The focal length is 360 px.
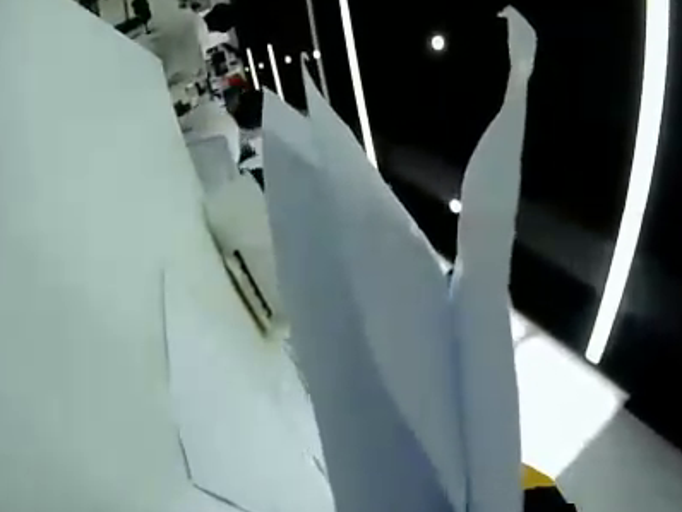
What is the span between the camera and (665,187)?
154.5 centimetres

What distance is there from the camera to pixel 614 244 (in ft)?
6.851

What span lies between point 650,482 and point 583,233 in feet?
7.181

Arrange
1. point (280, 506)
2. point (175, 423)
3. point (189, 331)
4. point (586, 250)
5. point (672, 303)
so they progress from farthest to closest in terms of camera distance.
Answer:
point (586, 250), point (672, 303), point (189, 331), point (280, 506), point (175, 423)

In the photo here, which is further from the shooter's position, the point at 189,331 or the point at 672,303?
the point at 672,303

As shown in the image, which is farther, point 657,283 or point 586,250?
point 586,250

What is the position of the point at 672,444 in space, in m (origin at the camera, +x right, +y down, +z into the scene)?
(2.742, 1.638, 1.788)

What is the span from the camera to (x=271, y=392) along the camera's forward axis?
528 millimetres

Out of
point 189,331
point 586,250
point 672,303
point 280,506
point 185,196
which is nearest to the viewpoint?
point 280,506

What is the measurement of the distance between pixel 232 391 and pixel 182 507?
0.677 ft

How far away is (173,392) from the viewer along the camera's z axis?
7.56 inches

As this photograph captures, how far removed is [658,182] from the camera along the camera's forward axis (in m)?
1.583

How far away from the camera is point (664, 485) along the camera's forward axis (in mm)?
1547

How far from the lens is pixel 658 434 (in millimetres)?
1924

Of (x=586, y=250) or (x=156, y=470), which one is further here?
(x=586, y=250)

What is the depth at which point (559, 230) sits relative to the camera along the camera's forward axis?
253.4cm

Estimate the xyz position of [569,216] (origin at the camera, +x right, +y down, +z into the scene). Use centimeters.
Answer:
(173.9, -34.3, 238.3)

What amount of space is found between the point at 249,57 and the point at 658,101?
5403 millimetres

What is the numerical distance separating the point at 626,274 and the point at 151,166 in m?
2.407

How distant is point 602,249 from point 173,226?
279.5cm

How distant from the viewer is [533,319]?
3.262 metres

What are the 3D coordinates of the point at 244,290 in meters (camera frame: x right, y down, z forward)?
(-0.235, 0.076, 0.844)

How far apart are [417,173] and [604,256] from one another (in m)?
2.329
